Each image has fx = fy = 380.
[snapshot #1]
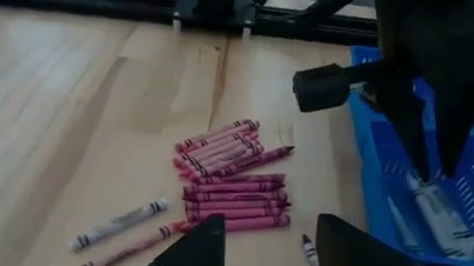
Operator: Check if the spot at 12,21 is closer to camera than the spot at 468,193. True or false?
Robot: false
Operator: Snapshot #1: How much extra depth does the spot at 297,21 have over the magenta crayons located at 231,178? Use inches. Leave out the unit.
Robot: 9.9
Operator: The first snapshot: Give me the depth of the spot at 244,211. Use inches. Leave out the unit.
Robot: 12.4
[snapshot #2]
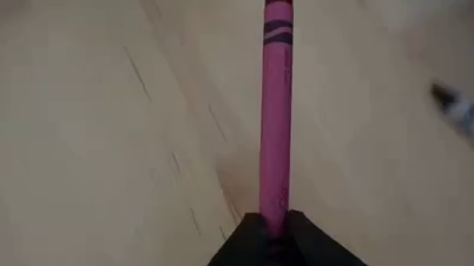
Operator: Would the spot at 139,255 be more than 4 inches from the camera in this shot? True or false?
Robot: true
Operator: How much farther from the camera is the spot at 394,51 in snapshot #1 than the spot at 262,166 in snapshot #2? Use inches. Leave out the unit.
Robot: 5.5
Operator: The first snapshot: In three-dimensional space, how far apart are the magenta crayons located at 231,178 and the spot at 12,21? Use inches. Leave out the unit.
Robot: 17.6
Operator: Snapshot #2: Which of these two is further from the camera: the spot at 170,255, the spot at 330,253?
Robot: spot at 170,255
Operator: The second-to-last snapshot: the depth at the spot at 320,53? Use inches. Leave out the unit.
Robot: 22.8
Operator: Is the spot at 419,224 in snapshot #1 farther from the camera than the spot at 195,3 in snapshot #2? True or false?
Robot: true
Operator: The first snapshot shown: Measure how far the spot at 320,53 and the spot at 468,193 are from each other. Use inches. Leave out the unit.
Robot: 12.1
